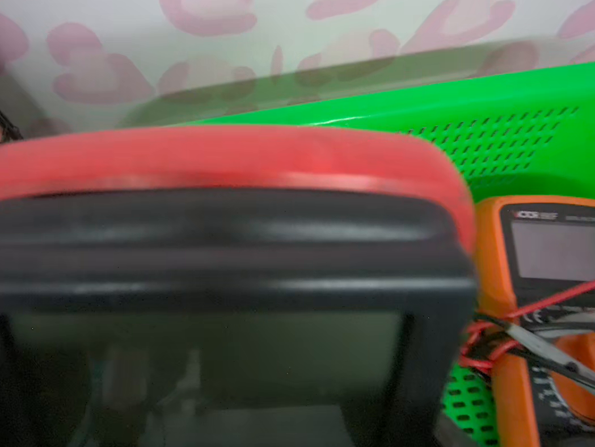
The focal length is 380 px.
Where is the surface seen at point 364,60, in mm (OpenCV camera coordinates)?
(48, -116, 300)

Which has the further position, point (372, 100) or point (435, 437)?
point (372, 100)

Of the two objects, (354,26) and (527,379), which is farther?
(354,26)

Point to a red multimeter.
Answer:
(208, 216)

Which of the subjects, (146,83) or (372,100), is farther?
(146,83)

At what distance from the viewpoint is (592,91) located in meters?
0.24

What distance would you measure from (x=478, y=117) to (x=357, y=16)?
9.7cm

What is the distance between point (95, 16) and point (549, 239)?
29.9 centimetres

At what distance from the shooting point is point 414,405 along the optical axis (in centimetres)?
6.4

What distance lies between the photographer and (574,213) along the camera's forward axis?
273 mm

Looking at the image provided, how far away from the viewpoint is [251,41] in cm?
25.4

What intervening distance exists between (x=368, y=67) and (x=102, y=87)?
0.20 m

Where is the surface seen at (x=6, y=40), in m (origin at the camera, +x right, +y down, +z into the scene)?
(-0.183, -0.109, 0.201)

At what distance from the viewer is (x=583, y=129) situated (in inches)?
10.29

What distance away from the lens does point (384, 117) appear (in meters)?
0.23

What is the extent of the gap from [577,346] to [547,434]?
1.83 inches

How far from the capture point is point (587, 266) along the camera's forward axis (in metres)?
0.26

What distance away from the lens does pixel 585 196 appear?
0.30 m

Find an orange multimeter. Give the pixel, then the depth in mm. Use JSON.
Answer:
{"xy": [579, 352], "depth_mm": 249}
